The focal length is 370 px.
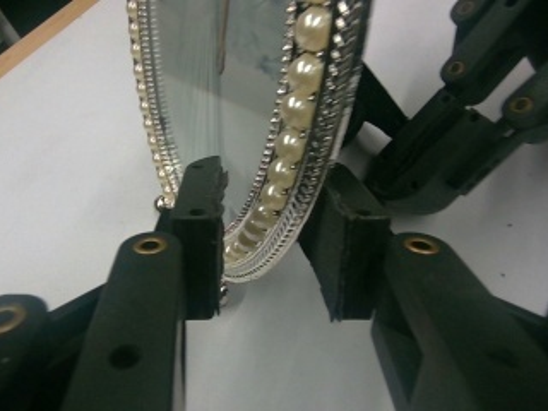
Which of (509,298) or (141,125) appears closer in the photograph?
(509,298)

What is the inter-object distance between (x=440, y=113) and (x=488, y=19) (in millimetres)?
33

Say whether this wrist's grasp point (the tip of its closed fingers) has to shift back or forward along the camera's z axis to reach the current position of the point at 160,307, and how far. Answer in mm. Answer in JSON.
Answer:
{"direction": "back", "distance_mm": 48}

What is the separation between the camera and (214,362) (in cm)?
14.1

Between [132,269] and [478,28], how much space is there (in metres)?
0.137

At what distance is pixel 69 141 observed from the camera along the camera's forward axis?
0.240 m

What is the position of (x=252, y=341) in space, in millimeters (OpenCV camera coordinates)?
(-9, 53, 144)

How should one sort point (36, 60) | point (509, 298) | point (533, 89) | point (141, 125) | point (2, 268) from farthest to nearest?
point (36, 60)
point (141, 125)
point (2, 268)
point (509, 298)
point (533, 89)

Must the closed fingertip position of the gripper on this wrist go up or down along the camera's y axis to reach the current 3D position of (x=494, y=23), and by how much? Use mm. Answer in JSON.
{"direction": "up", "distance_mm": 56}

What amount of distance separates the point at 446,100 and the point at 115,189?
16.8cm

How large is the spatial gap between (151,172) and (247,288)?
96 mm

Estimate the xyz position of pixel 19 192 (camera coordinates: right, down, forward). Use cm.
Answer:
(-15.8, -0.8, 21.7)

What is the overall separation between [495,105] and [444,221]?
0.078 m

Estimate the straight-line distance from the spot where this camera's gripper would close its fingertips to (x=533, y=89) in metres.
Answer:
0.087

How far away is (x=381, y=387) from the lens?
12.9cm

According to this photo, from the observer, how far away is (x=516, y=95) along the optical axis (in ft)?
0.390

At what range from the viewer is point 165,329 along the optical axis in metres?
0.055

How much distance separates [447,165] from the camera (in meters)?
0.131

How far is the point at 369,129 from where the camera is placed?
0.203 m

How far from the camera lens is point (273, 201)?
3.47 inches

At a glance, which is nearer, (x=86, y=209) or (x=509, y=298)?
(x=509, y=298)

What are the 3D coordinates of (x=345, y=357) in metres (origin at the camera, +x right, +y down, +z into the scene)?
(0.025, 0.055, 0.136)

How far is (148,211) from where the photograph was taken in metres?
0.192

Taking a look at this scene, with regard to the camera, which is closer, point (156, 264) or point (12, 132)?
point (156, 264)

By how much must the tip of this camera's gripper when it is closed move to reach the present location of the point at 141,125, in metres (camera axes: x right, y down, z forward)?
(-0.082, -0.048, 0.130)

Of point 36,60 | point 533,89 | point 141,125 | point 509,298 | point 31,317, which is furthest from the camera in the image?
point 36,60

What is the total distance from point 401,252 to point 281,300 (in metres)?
0.087
